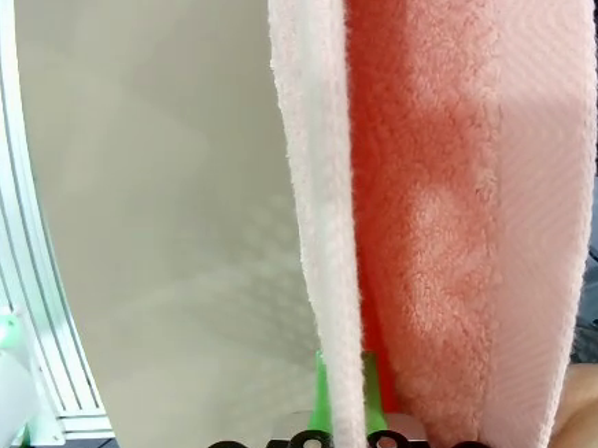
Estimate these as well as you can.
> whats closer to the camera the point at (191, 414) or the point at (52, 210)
the point at (52, 210)
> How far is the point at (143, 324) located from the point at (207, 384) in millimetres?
101 mm
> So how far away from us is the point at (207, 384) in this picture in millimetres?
535 mm
